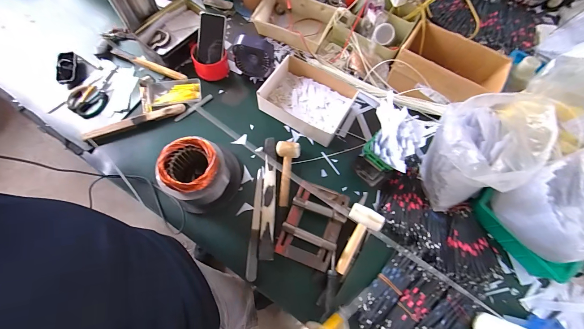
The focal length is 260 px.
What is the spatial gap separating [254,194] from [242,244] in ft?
0.44

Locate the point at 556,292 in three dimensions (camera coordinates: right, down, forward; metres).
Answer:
(0.663, 0.322, 0.648)

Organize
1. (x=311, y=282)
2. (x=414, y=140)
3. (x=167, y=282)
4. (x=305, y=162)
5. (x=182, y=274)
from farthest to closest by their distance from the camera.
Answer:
1. (x=305, y=162)
2. (x=311, y=282)
3. (x=414, y=140)
4. (x=182, y=274)
5. (x=167, y=282)

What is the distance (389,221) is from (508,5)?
0.99 metres

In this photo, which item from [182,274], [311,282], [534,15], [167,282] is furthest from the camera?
[534,15]

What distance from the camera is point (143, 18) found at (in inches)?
31.99

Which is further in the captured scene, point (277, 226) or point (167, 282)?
point (277, 226)

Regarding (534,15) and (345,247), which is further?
(534,15)

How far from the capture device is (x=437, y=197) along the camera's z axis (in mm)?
663

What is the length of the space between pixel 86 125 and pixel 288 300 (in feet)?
2.47

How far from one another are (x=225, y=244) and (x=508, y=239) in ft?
2.37

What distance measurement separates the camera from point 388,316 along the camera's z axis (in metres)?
0.59

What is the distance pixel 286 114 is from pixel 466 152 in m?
0.44

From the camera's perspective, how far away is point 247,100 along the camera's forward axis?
0.80 meters

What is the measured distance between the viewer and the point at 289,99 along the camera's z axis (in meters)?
0.77

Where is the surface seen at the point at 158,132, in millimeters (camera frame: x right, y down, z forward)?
(-395, -95, 762)

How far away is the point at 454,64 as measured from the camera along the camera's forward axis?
822mm

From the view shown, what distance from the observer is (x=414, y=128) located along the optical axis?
21.99 inches

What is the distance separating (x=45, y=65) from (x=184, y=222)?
91.9cm

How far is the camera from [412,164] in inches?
28.28

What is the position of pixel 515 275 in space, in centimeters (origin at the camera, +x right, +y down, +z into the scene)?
(57.1, 28.4, 65.9)

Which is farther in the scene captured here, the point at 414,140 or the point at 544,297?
the point at 544,297

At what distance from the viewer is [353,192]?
2.358 feet
